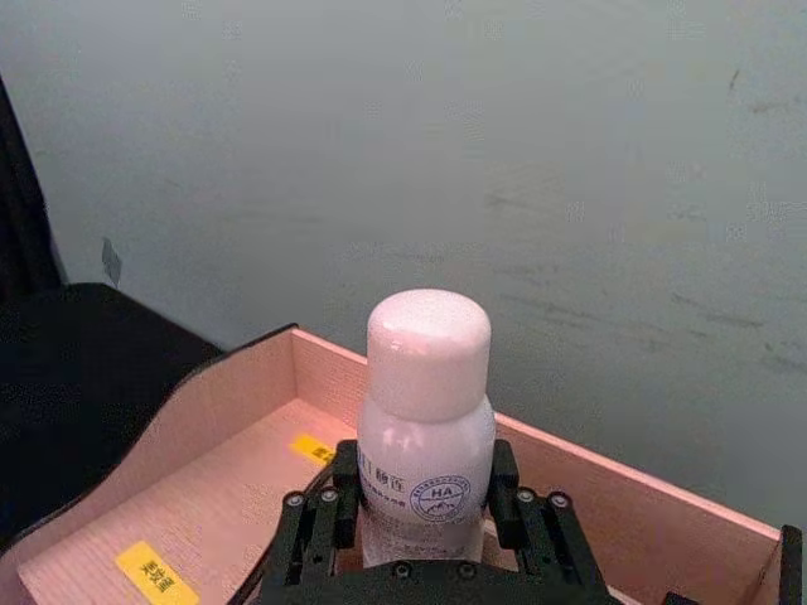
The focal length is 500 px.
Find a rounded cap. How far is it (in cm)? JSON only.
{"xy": [426, 334], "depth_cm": 12.0}
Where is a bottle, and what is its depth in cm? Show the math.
Location: (426, 425)
Endpoints: (358, 428), (494, 428)
Span in pixels = 494 - 358 = 136 px
Real span ~ 3.8 cm
Depth = focal length * real span / span in pixels = 500 * 3.8 / 136 = 14.0 cm
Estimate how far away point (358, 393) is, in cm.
30.4
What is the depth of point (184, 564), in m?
0.23
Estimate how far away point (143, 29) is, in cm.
47.2
